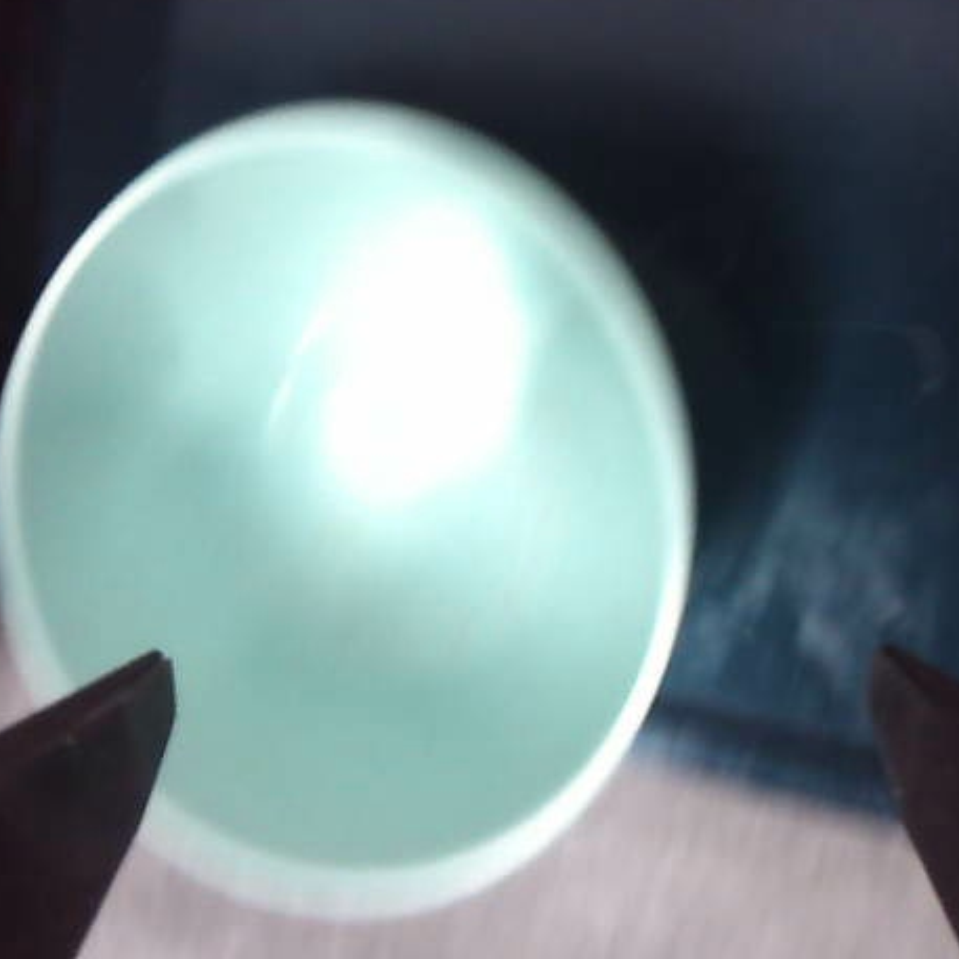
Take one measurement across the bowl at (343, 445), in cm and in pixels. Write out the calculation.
Physical span ≈ 12.2 cm
Opposite edges: (117, 197), (581, 810)
Apparent span = √((581 − 117)² + (810 − 197)²) = 769 px
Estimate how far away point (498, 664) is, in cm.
18.7
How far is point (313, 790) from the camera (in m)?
0.17
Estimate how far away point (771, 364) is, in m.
0.18
